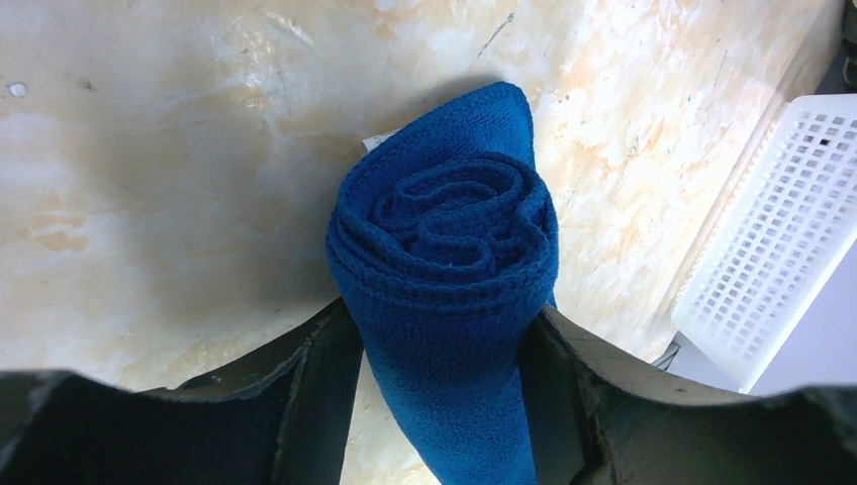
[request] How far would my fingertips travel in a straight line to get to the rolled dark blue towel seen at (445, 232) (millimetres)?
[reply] 39
